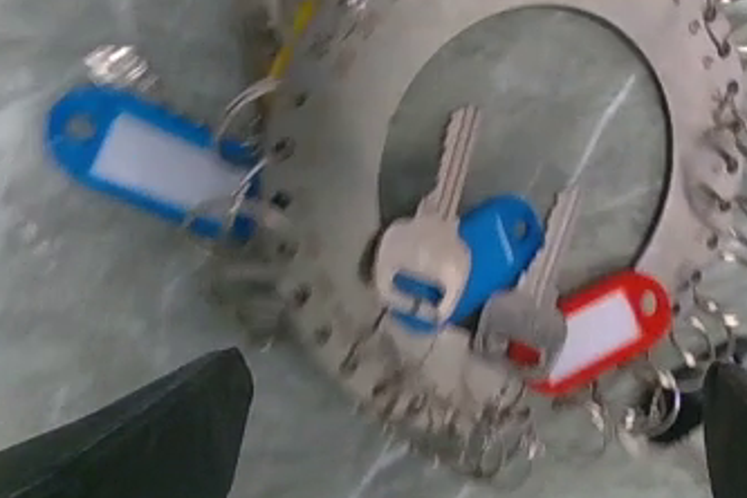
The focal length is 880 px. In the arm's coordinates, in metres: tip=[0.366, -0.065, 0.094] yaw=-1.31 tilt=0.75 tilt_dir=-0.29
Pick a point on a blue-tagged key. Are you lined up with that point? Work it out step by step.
Blue-tagged key: at (122, 144)
Going straight down, the gripper lands at: (363, 278)
Offset right in the picture ≈ -0.048 m
Offset up in the picture ≈ 0.033 m
Picture right, in the arm's axes = (cos(yaw), sin(yaw)) = (cos(-1.31), sin(-1.31)) = (0.258, -0.966)
Picture up, in the arm's axes = (-sin(yaw), cos(yaw)) = (0.966, 0.258)
Move = offset right × picture right + offset up × picture up = -0.048 × (0.258, -0.966) + 0.033 × (0.966, 0.258) = (0.019, 0.055) m
Goal = tip + move = (0.366, -0.065) + (0.019, 0.055) = (0.385, -0.010) m
Length of the move = √(0.019² + 0.055²) = 0.058 m
Lined up (within 0.02 m)? 0.058 ≥ 0.02, so no
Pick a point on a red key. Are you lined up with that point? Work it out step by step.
Red key: at (615, 317)
Going straight down, the gripper lands at: (363, 278)
Offset right in the picture ≈ 0.072 m
Offset up in the picture ≈ -0.019 m
Picture right, in the arm's axes = (cos(yaw), sin(yaw)) = (cos(-1.31), sin(-1.31)) = (0.258, -0.966)
Picture up, in the arm's axes = (-sin(yaw), cos(yaw)) = (0.966, 0.258)
Move = offset right × picture right + offset up × picture up = 0.072 × (0.258, -0.966) + (-0.019) × (0.966, 0.258) = (0.000, -0.074) m
Goal = tip + move = (0.366, -0.065) + (0.000, -0.074) = (0.366, -0.139) m
Length of the move = √(0.000² + (-0.074)²) = 0.074 m
Lined up (within 0.02 m)? 0.074 ≥ 0.02, so no
